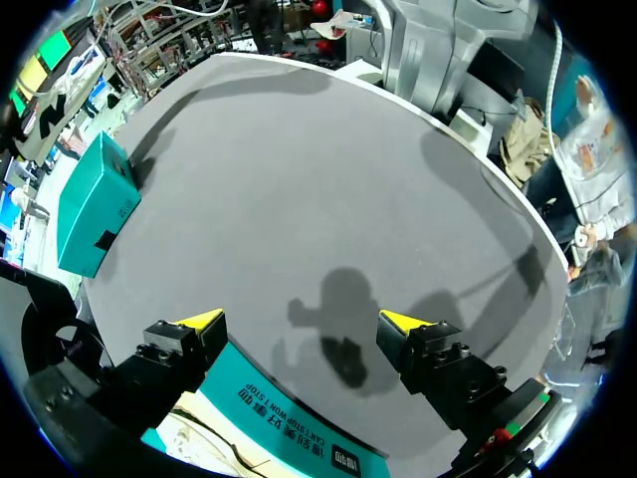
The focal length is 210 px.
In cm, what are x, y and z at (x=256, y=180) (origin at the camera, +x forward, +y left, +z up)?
(37.3, 10.4, 10.7)

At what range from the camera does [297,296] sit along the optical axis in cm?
30.5

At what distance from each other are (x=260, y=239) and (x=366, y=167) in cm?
22.8

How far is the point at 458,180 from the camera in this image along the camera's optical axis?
1.127ft

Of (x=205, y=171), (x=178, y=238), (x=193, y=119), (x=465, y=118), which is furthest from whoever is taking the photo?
(x=465, y=118)

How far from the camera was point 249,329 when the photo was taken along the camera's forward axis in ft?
0.964

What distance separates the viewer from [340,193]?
0.350 m

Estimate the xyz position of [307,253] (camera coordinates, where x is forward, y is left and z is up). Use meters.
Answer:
(0.324, 0.008, -0.023)

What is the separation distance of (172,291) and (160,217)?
6.58 inches

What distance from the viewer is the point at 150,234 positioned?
361 mm

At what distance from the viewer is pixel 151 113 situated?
1.772ft

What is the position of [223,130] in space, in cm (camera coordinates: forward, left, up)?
(42.9, 21.4, 25.9)

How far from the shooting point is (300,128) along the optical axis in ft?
1.333

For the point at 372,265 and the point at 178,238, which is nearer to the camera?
the point at 372,265

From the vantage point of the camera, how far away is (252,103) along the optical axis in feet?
1.497

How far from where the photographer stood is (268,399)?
214 mm

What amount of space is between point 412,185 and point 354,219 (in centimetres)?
13.3

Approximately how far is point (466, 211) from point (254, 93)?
0.598 meters

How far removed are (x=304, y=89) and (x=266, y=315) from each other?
1.769 ft

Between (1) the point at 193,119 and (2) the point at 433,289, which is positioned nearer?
(2) the point at 433,289

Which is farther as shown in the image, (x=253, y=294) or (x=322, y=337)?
(x=253, y=294)

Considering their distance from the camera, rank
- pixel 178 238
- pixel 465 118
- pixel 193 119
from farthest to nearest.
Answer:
pixel 465 118
pixel 193 119
pixel 178 238

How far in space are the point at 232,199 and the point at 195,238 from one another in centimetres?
10.0
